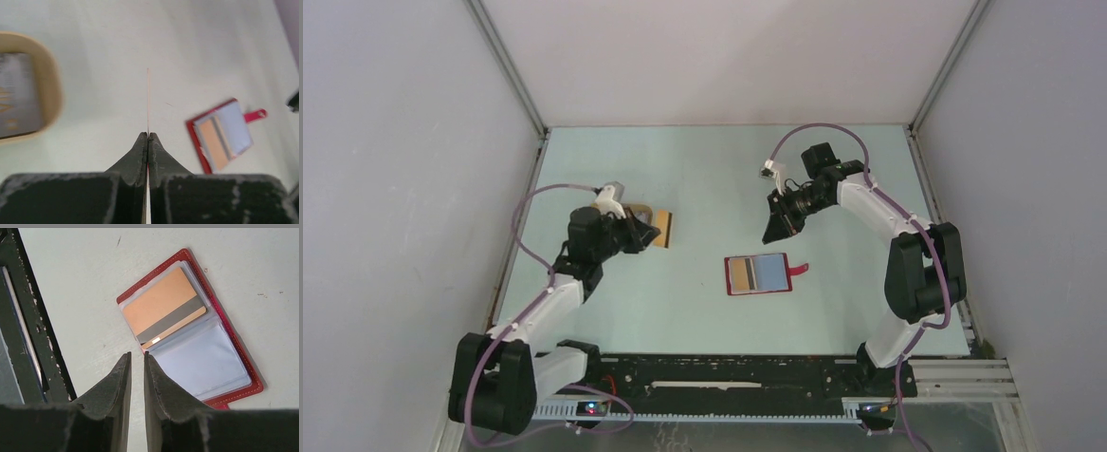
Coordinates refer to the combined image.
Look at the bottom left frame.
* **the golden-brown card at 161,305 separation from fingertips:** 0.12 meters
